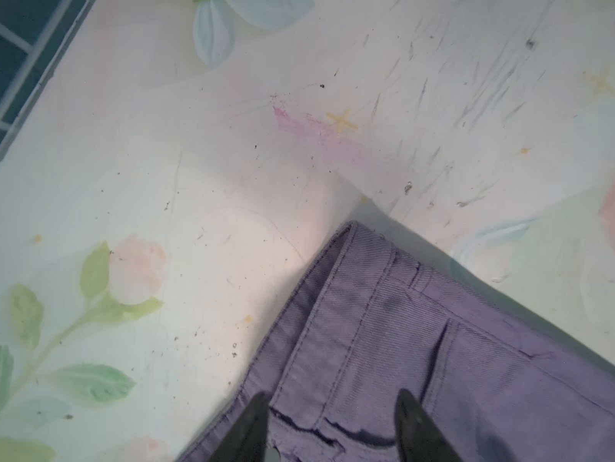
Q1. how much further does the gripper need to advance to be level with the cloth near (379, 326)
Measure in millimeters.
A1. approximately 77 mm

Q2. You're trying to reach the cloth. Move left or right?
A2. right

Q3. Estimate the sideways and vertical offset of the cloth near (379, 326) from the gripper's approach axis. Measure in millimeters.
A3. right: 32 mm and down: 47 mm

